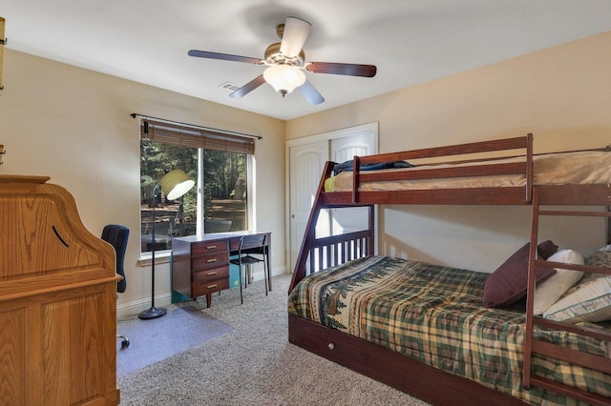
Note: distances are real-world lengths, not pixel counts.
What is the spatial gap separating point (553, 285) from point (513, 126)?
1607 mm

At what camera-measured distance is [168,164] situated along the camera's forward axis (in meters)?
3.43

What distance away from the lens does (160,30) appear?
2164 millimetres

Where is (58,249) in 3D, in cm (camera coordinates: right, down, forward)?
(-88, 16, 102)

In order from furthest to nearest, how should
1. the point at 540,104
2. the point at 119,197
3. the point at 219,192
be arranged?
the point at 219,192 → the point at 119,197 → the point at 540,104

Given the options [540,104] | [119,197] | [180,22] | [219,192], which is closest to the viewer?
[180,22]

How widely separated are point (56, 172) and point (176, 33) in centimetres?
170

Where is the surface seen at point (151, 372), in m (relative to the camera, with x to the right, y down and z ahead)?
(-1.09, 1.20, 2.04)

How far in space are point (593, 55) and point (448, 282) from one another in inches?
84.2

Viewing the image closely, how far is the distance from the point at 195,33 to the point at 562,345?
3.00 metres

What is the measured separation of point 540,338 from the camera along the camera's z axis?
1.43 m

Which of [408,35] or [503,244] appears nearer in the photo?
[408,35]

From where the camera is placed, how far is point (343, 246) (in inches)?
122

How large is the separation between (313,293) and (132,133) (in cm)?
254

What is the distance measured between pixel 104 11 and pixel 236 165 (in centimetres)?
236

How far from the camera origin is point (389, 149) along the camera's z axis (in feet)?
11.4

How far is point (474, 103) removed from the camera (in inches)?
112

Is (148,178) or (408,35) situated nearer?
(408,35)

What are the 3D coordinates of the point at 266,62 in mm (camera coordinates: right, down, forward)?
(-279, -1014, 2072)

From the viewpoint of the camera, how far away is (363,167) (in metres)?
2.46

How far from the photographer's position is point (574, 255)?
1.71 meters

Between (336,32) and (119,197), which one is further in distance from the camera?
(119,197)

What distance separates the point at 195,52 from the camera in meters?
1.90
